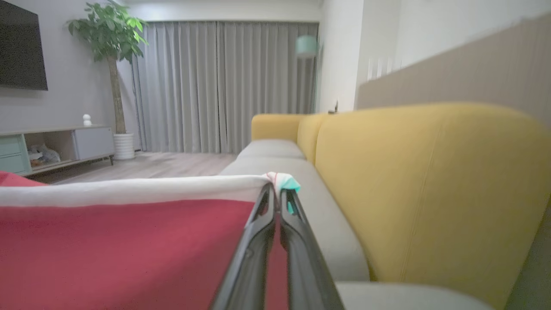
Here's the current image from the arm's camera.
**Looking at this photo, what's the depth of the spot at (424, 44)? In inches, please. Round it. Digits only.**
47

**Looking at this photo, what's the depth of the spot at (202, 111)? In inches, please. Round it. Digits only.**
137

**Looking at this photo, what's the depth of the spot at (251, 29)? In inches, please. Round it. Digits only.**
126

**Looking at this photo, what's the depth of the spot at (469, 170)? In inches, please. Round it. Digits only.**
16

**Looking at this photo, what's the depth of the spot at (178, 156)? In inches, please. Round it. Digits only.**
125

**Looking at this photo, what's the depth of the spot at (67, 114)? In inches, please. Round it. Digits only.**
90

